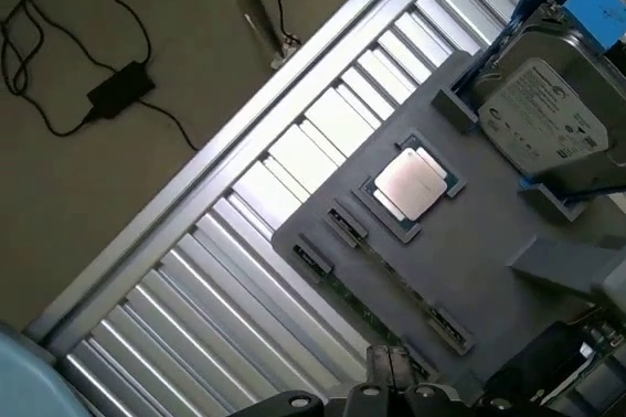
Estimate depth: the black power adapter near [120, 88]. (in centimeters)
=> 117cm
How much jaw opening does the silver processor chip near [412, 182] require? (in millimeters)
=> 48mm
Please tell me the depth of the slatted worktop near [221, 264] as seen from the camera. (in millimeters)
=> 340mm
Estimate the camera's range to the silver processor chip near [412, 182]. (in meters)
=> 0.31m
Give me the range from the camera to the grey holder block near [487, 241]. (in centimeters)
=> 33cm
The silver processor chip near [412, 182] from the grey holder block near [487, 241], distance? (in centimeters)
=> 7cm
